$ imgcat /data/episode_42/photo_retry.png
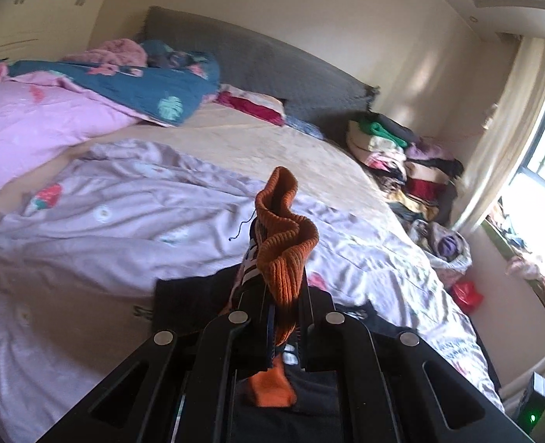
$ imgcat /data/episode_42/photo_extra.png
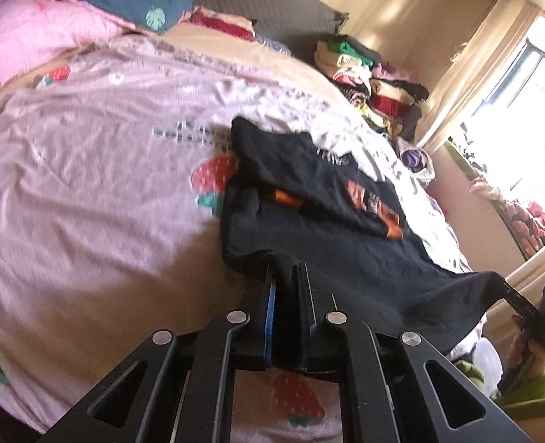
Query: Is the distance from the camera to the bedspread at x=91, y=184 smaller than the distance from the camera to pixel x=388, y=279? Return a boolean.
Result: True
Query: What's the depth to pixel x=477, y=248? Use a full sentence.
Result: Seen from the camera, pixel x=477, y=248 lies at a depth of 1.29 m.
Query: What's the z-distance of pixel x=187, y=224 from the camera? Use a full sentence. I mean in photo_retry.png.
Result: The camera is separated from pixel x=187, y=224 by 0.43 m.
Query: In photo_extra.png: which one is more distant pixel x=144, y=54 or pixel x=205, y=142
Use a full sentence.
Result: For pixel x=144, y=54 versus pixel x=205, y=142, the deeper object is pixel x=144, y=54.
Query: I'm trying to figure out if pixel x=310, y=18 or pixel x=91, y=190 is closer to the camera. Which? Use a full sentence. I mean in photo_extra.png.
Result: Between pixel x=91, y=190 and pixel x=310, y=18, the nearer to the camera turns out to be pixel x=91, y=190.
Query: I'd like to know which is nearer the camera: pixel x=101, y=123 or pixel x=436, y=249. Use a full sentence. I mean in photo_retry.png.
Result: Comparing pixel x=101, y=123 and pixel x=436, y=249, the smaller distance from the camera belongs to pixel x=101, y=123.
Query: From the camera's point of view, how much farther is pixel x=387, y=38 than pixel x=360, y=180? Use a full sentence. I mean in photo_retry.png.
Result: The depth of pixel x=387, y=38 exceeds that of pixel x=360, y=180 by 0.35 m.
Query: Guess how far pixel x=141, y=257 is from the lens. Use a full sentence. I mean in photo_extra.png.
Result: The camera is separated from pixel x=141, y=257 by 0.18 m.
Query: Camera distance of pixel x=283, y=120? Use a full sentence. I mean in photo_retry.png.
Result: The distance between the lens and pixel x=283, y=120 is 1.59 m.
